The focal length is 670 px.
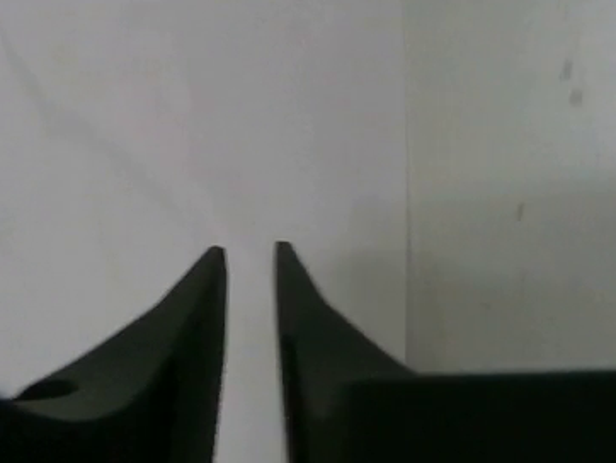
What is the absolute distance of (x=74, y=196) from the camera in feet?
0.924

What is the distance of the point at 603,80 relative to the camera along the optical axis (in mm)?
183

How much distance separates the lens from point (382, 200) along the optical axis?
217 mm

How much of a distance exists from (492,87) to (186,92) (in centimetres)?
11.3

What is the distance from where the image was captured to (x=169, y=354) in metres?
0.088

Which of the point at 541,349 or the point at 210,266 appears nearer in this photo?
the point at 210,266

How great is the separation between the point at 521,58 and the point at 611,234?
55mm

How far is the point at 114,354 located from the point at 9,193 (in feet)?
0.797

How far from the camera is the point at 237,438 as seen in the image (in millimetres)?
253

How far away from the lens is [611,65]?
181 mm

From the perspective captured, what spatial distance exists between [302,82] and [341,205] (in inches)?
1.72

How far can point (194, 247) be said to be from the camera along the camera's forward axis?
0.253m

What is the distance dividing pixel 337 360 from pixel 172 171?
0.182m

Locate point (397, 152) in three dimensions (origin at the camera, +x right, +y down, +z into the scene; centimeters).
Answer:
(2.8, -2.5, 21.2)

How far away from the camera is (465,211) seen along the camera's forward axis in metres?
0.205

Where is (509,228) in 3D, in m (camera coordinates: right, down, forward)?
(0.059, -0.001, 0.199)

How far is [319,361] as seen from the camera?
3.38 inches

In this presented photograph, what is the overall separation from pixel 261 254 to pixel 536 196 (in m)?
0.096

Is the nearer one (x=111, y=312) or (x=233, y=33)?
(x=233, y=33)

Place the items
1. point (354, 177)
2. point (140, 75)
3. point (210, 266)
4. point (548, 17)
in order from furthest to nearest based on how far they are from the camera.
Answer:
1. point (140, 75)
2. point (354, 177)
3. point (548, 17)
4. point (210, 266)

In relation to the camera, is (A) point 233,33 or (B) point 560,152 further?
(A) point 233,33

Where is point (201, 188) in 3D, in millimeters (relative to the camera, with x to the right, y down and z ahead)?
(-40, -16, 249)

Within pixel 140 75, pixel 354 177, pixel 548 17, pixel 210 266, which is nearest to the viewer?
pixel 210 266
